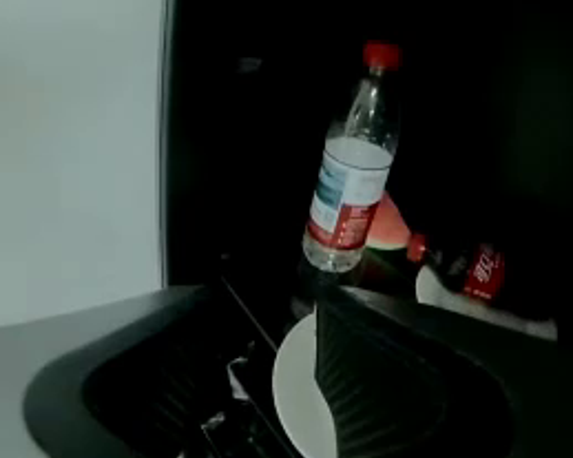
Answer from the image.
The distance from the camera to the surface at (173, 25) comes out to 17.8cm.
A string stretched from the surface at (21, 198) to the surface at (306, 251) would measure 30.7cm.
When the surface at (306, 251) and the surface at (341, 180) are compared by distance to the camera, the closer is the surface at (341, 180).
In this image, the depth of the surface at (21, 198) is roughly 30.7cm.
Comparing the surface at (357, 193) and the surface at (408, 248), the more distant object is the surface at (408, 248).
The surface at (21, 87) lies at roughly 24.1cm from the camera.
